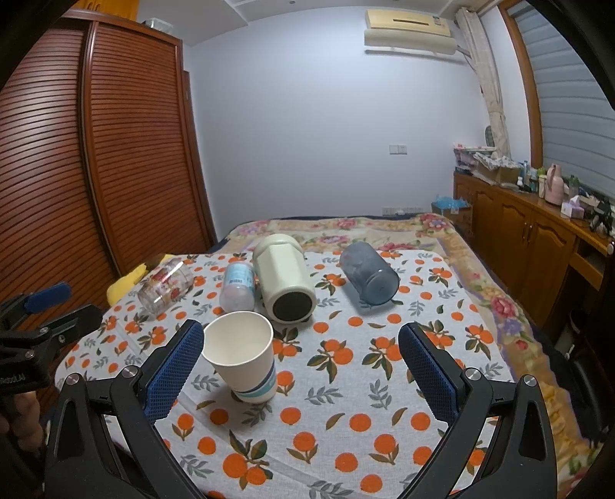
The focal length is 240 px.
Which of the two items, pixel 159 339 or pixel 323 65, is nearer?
pixel 159 339

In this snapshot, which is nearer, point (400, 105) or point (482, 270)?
point (482, 270)

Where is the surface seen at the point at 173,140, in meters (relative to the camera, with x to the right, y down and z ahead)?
(-0.727, -0.652, 1.089)

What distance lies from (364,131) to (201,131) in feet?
5.405

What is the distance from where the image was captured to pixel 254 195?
234.0cm

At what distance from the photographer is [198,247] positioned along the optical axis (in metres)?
1.369

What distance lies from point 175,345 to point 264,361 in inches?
4.67

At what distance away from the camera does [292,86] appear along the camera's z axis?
1.794 m

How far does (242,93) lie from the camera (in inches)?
73.43

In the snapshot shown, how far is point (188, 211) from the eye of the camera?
4.181 ft

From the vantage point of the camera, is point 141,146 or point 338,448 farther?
point 141,146

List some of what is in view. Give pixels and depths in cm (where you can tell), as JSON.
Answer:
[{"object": "blue-grey cup", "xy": [369, 273], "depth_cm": 33.0}, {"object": "blue label", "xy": [238, 286], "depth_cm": 33.6}, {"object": "white paper cup", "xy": [244, 355]}, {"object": "cream tumbler", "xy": [285, 276], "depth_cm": 31.2}, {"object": "printed glass", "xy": [165, 284]}]

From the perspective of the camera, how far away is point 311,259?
0.502 metres

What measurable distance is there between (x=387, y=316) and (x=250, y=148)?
222.3 centimetres

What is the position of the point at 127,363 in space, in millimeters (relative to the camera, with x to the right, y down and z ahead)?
(-260, 163, 256)

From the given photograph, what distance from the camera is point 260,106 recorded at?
1915 mm

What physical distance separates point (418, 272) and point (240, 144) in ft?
7.248

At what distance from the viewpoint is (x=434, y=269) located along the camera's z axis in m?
0.407
